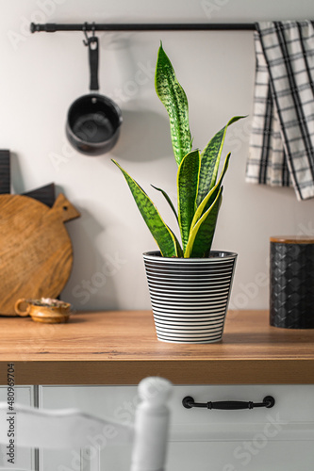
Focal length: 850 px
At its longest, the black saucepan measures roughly 0.26m.
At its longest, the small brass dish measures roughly 0.12m.
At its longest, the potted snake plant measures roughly 0.56m.
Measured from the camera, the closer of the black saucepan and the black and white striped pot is the black and white striped pot.
